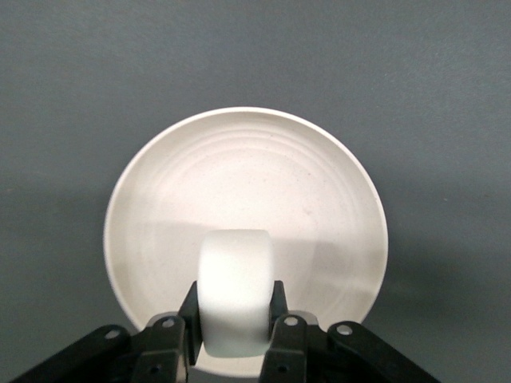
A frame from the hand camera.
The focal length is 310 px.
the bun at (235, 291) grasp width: 3 centimetres.
